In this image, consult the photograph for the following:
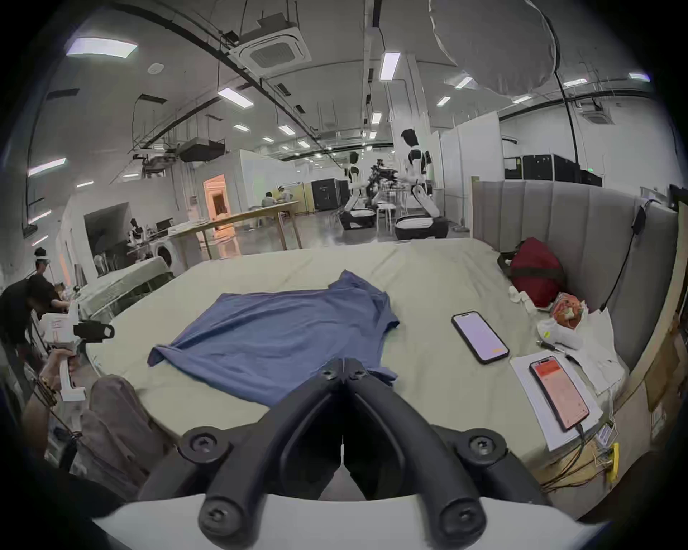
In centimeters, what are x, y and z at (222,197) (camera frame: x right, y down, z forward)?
(-473.2, -302.0, 661.2)

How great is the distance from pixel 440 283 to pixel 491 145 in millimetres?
2556

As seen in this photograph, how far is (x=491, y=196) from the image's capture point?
2.540 ft

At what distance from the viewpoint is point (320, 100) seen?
6.230m

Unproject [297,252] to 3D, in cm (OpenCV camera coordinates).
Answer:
(-29.0, -14.0, 122.7)

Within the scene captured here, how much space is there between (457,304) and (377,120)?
7.736 metres

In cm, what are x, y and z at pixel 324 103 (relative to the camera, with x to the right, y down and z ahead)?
(-82.7, -719.5, 648.6)

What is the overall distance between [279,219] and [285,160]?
24.160 feet

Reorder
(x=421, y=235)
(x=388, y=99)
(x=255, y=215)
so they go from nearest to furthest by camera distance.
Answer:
(x=255, y=215)
(x=421, y=235)
(x=388, y=99)

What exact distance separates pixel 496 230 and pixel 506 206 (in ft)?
0.487

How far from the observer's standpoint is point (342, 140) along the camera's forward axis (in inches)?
300.24

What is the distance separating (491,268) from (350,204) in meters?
3.540

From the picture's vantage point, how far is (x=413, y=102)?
13.879 ft

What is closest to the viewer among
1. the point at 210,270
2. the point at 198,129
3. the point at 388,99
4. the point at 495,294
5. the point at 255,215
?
the point at 495,294

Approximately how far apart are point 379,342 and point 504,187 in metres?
0.852

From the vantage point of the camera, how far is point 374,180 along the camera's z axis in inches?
142.49

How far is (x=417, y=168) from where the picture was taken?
6.973 feet

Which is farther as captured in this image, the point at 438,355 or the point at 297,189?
the point at 297,189

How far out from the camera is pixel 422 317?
0.485m

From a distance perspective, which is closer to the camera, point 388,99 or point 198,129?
point 388,99

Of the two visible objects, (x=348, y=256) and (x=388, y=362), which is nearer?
(x=388, y=362)

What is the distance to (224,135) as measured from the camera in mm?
6251

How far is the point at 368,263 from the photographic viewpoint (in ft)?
2.916
